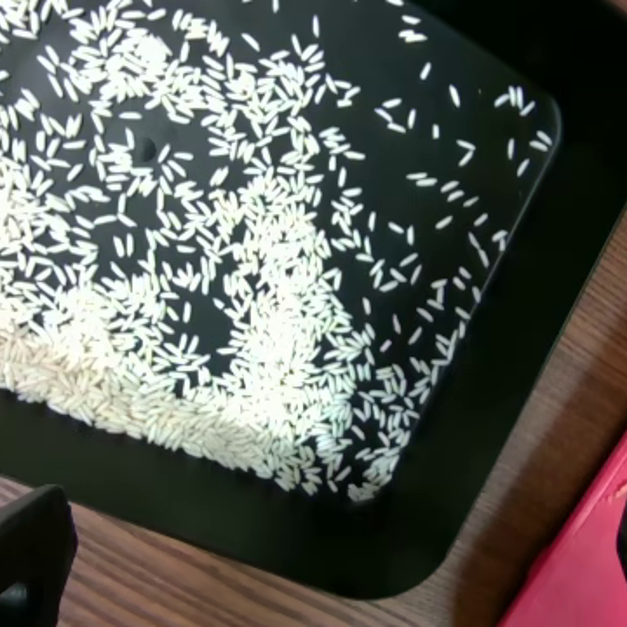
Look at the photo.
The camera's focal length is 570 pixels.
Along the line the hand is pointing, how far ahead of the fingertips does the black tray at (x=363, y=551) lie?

roughly 6.2 centimeters

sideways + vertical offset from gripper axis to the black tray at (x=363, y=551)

right by 0.5 centimeters, down by 8.0 centimeters

